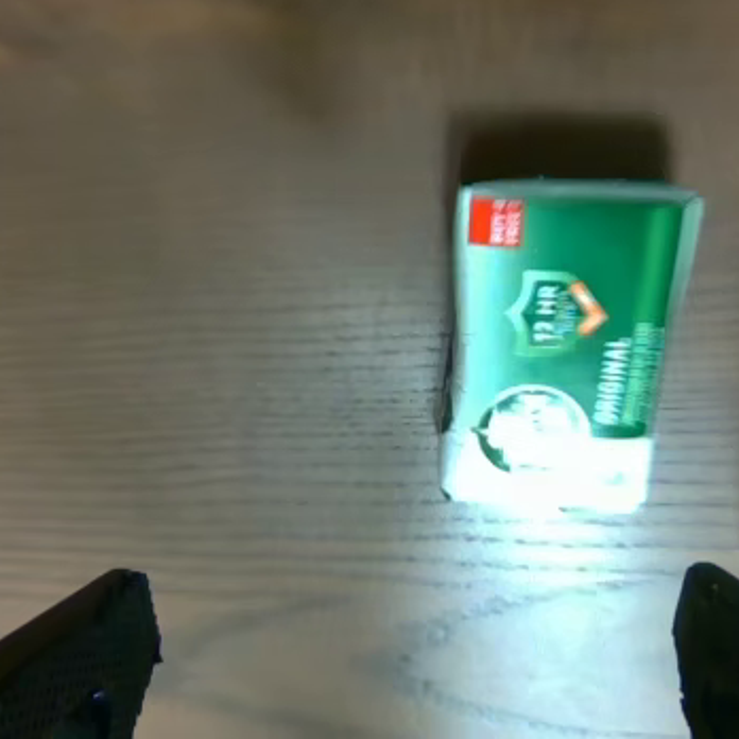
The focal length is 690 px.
Query: the green Colgate toothpaste tube broader than 10 centimetres
Return a boolean.
Result: false
Query: How long is the green Colgate toothpaste tube in reality?
Result: 8.6 centimetres
Query: Estimate depth: the green Colgate toothpaste tube.
Result: 16.1 centimetres
